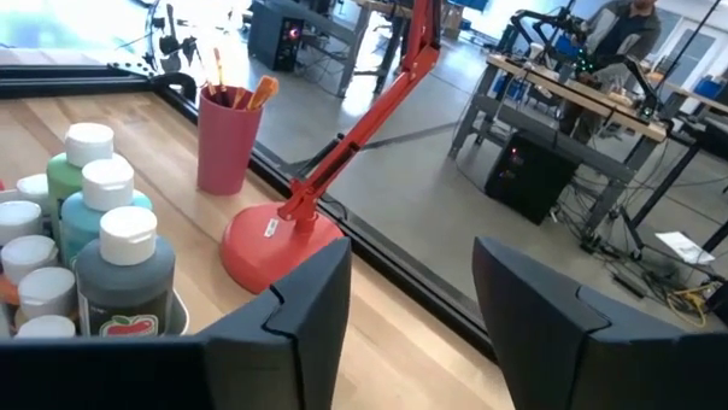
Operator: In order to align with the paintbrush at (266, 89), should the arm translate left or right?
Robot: left
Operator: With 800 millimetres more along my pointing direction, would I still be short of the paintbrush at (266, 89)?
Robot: No.
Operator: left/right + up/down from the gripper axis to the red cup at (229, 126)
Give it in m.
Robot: left: 0.197, down: 0.039
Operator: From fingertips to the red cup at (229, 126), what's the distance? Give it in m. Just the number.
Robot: 0.423
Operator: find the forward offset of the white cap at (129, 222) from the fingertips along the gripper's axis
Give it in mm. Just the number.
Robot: 99
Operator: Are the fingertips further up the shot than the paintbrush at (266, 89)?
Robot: No.
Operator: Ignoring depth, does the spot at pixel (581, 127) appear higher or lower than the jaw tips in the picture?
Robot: Higher.
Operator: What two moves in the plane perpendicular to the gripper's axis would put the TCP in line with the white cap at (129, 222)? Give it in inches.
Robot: left: 6.0, down: 1.5
